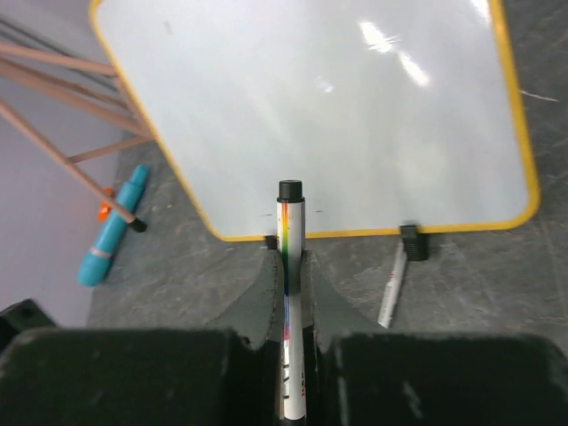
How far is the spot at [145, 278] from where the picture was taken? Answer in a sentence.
It's roughly 62 cm from the lens.

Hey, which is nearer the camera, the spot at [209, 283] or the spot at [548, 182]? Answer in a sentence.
The spot at [548, 182] is closer to the camera.

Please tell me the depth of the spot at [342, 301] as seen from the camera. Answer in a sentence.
It's 9 cm away.

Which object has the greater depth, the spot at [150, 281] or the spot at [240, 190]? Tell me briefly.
The spot at [150, 281], by depth.

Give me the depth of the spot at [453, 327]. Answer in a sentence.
The depth is 29 cm.

